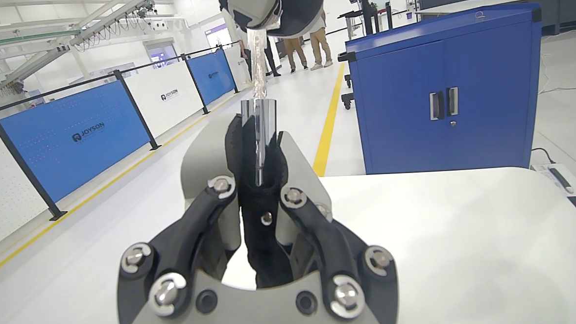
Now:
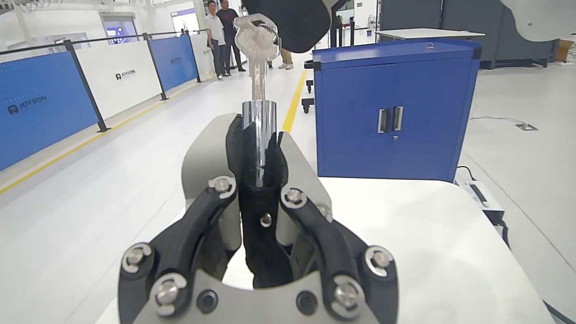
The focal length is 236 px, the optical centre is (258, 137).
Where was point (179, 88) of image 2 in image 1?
[219, 101]
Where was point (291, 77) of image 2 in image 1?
[329, 74]
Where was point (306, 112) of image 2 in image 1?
[348, 108]
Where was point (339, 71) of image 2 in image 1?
[378, 58]
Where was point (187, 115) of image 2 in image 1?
hidden
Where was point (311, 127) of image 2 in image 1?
[354, 123]
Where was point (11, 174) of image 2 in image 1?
[80, 194]
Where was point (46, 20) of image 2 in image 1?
[98, 56]
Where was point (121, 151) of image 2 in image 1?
[172, 165]
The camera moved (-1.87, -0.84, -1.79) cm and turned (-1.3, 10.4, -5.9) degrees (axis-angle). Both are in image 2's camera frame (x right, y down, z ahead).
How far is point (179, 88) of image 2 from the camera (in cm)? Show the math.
Same point in image 1: (219, 101)
Lens distortion: small
Corrected for the turn = (219, 101) rotated by (1.3, -10.4, 5.9) degrees = (177, 87)
Shift in x = 177 - 179 = -2 px, too small to triangulate
Depth by eye ≈ 509.4 cm
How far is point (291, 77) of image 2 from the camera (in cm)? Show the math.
Same point in image 1: (329, 74)
Lens distortion: small
Corrected for the turn = (329, 74) rotated by (1.3, -10.4, 5.9) degrees = (291, 76)
Shift in y = 76 - 77 = -1 px, too small to triangulate
Depth by eye ≈ 452.2 cm
